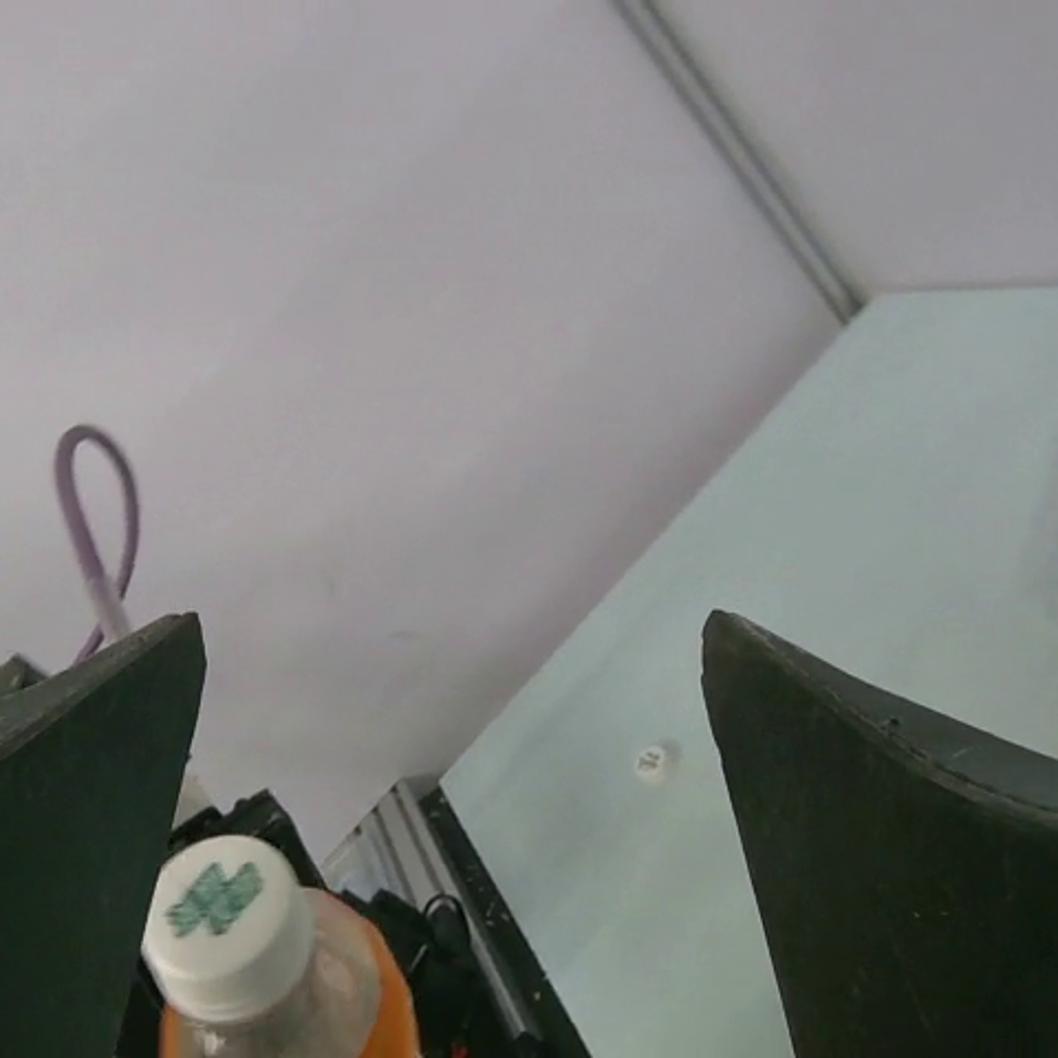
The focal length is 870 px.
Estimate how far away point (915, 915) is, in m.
0.080
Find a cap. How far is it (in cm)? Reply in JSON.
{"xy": [230, 935], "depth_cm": 16.2}
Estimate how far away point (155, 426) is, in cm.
79.9
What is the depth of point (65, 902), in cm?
9.8
